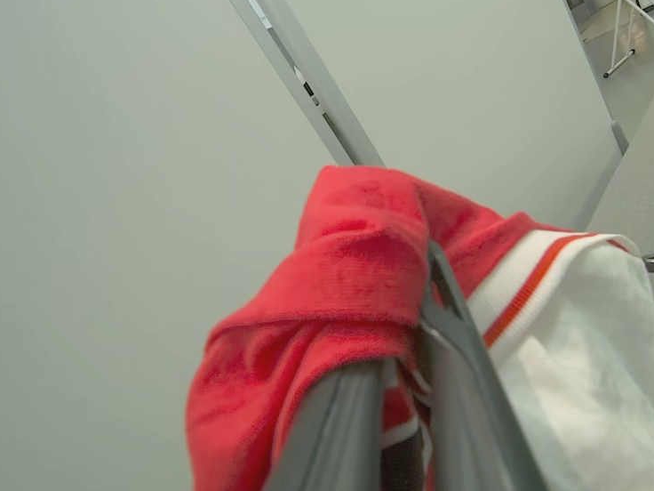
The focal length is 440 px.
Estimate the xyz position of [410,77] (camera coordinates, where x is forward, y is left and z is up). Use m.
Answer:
(0.839, -0.165, 0.332)

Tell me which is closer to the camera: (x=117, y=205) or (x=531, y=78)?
(x=117, y=205)

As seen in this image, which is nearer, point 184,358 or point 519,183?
point 184,358

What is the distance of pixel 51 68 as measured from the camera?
0.544 metres

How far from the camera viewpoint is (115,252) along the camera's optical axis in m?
0.567

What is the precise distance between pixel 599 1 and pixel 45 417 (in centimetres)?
418.1

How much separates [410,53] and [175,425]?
2.496 feet

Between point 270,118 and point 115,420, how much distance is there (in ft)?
1.534

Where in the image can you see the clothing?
(348, 279)

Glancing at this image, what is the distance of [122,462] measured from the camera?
0.547m

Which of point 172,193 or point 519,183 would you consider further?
point 519,183

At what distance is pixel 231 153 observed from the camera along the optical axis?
654mm

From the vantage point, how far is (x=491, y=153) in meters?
0.946

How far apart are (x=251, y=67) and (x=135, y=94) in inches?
6.99

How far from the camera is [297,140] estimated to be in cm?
71.1

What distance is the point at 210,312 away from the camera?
2.026 ft

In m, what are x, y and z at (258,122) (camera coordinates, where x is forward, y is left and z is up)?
(0.681, 0.102, 0.188)

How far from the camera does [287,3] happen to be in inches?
28.32
